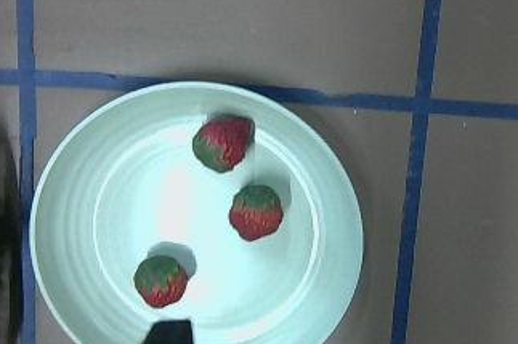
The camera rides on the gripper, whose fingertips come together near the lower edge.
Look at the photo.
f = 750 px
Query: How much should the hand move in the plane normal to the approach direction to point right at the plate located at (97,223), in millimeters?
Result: 183 mm to the left, 64 mm down
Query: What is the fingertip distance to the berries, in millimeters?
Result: 290 mm
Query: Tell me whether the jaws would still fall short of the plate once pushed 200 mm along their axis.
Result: yes
